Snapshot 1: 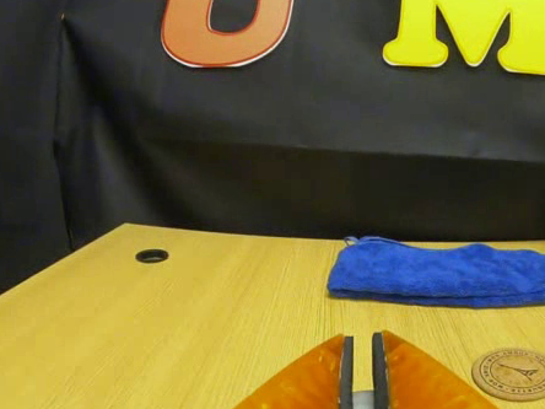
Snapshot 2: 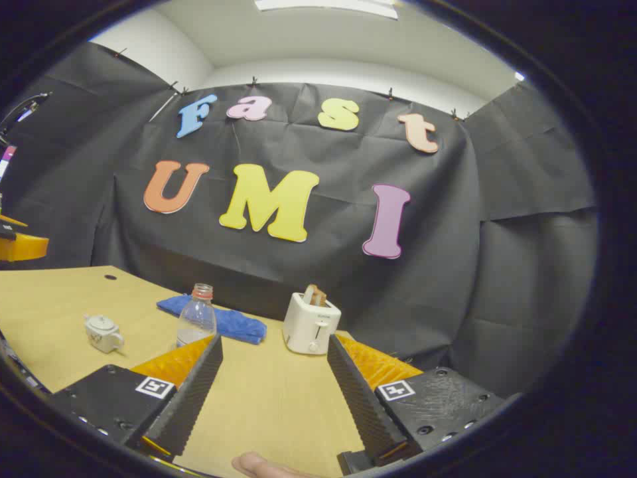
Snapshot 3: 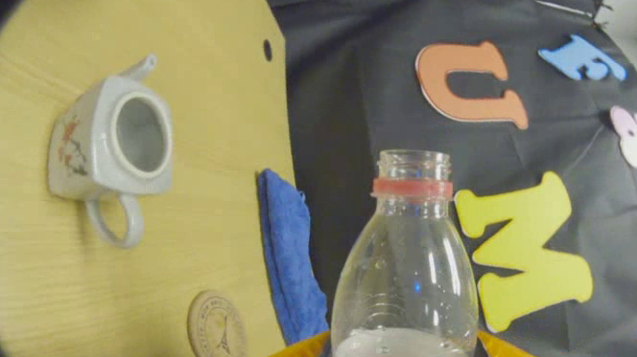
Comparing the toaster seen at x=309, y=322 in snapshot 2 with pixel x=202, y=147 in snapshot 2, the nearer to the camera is the toaster seen at x=309, y=322 in snapshot 2.
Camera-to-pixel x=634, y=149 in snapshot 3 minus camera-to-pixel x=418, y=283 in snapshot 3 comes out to forty-seven centimetres.
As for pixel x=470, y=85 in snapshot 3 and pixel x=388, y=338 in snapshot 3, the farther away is pixel x=470, y=85 in snapshot 3.
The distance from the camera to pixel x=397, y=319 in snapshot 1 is forty-two centimetres.
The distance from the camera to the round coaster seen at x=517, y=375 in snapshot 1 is twenty-eight centimetres.
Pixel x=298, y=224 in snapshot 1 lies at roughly seventy centimetres from the camera.
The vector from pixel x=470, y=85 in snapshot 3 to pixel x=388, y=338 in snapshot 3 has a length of eighty-three centimetres.
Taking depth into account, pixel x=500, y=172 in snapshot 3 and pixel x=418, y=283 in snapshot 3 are sixty-five centimetres apart.
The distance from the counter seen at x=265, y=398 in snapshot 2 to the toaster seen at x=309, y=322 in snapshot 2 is twenty-seven centimetres.
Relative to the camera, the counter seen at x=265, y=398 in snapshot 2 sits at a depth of twenty-eight centimetres.
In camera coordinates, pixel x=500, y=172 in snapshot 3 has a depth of sixty-two centimetres.
